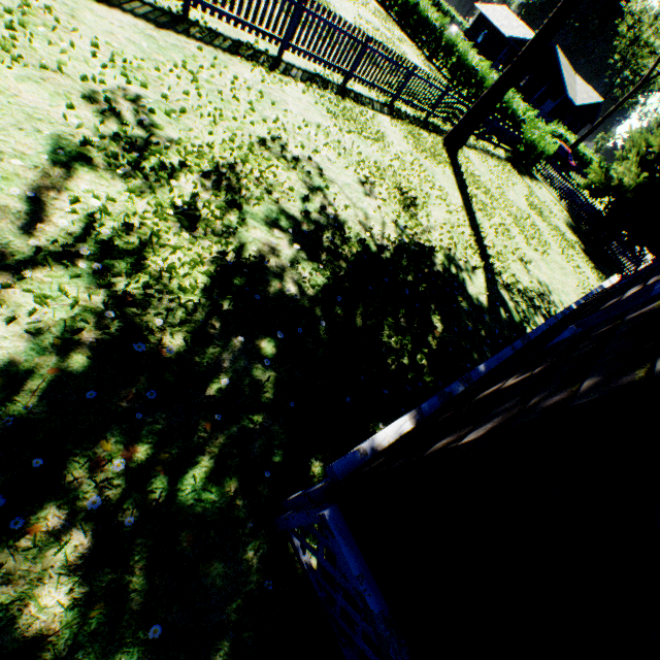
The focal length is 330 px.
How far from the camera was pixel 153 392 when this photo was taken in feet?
9.49

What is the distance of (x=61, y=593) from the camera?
206cm

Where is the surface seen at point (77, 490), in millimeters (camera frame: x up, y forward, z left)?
(-1139, 2344, 1791)

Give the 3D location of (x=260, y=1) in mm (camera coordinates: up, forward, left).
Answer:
(7570, 7605, 1604)

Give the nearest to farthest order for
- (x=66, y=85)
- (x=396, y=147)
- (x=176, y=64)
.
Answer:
(x=66, y=85)
(x=176, y=64)
(x=396, y=147)

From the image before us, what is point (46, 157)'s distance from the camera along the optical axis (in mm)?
3504

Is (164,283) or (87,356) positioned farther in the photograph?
(164,283)

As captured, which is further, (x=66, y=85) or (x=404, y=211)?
(x=404, y=211)

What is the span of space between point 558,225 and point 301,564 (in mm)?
20644

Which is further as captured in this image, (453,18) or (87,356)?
(453,18)

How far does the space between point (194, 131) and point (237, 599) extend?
6.00 meters

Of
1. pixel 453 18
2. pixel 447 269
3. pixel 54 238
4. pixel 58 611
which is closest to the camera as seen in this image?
pixel 58 611

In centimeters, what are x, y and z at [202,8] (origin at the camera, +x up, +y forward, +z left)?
(702, 721, 278)

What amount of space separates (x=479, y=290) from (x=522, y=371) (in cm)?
587

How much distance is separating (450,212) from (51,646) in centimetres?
1044

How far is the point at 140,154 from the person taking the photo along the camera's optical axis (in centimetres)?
430

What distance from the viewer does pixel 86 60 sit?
4.64m

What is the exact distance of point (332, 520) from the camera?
209cm

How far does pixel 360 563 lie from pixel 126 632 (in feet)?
5.17

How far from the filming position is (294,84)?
8359 mm

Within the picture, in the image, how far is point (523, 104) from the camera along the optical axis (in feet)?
71.7

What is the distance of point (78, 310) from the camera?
296 cm

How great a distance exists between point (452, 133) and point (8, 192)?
46.3 ft
